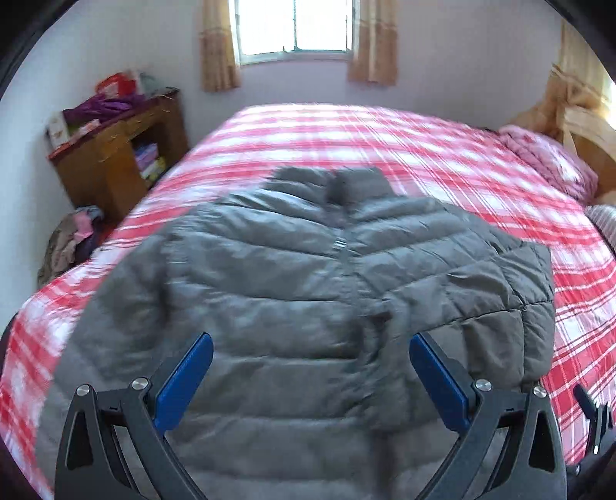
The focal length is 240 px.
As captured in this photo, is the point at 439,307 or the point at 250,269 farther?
the point at 250,269

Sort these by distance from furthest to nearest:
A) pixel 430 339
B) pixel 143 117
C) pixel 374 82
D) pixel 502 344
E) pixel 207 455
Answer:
1. pixel 374 82
2. pixel 143 117
3. pixel 502 344
4. pixel 207 455
5. pixel 430 339

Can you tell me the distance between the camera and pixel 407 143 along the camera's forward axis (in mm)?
640

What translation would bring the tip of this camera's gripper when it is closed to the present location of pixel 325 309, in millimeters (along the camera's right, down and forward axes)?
(16, 10, 104)

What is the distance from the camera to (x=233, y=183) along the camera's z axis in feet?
1.480

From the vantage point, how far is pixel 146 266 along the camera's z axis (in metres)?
0.232

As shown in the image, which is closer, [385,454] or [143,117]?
[385,454]

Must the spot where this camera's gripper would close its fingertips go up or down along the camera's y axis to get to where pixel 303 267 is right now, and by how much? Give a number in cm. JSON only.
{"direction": "up", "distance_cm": 3.2}

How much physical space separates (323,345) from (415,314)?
0.097 m

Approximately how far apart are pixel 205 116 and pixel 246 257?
7.139 feet

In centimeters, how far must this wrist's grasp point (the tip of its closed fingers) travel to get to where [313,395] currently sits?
8.7

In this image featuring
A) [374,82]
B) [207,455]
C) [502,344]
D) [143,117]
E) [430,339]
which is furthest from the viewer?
[374,82]

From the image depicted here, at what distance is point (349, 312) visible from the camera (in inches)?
9.14

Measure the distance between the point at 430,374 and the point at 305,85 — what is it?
7.006ft

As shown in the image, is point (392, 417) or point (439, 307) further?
point (439, 307)

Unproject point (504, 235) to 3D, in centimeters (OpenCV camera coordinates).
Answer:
(30.4, -4.5, 27.5)

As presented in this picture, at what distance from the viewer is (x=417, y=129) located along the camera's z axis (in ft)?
2.627

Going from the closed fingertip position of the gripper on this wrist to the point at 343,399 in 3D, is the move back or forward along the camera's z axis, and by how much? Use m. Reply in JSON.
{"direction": "forward", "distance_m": 0.043}

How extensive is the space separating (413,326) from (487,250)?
0.146 m

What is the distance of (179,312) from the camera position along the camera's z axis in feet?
0.676

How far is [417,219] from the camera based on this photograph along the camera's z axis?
1.003ft

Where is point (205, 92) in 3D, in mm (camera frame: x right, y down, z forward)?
(-928, -1533, 1533)

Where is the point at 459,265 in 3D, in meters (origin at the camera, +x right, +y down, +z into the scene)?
(0.172, 0.001, 0.233)

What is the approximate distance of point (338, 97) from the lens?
1633 millimetres

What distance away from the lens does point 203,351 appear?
10.2 centimetres

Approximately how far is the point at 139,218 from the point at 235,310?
14.15 inches

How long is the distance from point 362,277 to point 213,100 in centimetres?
219.9
